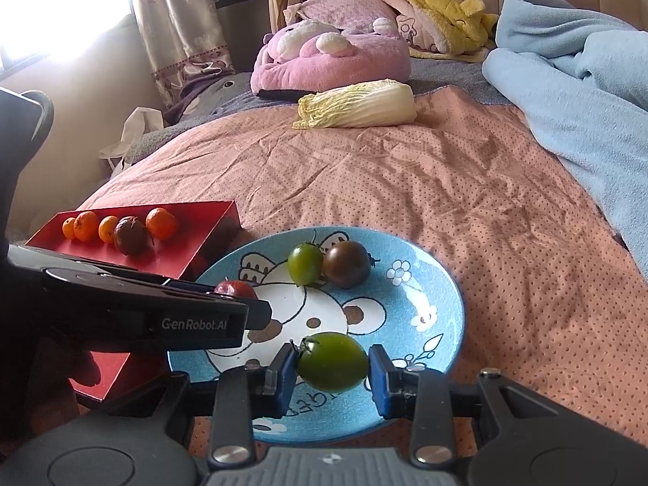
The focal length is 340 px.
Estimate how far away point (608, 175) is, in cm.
25.2
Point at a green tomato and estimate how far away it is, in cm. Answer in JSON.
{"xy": [332, 362], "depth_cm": 13.2}
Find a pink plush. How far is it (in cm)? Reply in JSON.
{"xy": [307, 55], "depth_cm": 61.2}
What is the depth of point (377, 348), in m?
0.130
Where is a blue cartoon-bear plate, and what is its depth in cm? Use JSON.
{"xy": [408, 306], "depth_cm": 25.3}
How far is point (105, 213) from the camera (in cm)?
38.0
